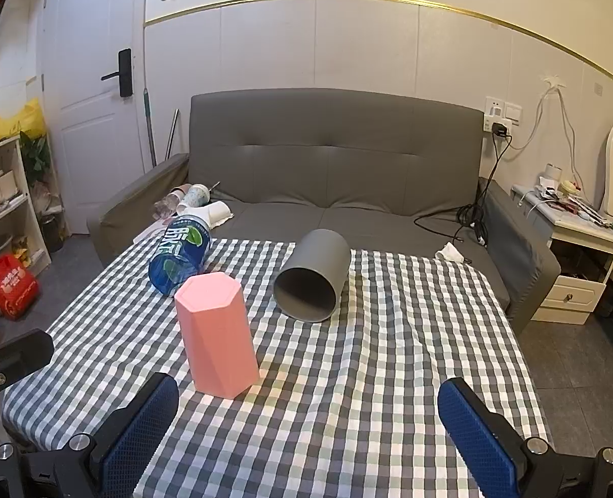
Of the pink cup seen at [217, 335] and the spot at [470, 169], the one in front from the camera's view is the pink cup seen at [217, 335].
The camera is separated from the spot at [248, 415] by 231 millimetres.
The distance from the camera to the spot at [191, 196] comes out to 1105 millimetres.
Measured from the camera, the spot at [285, 155] is 1160 millimetres away.
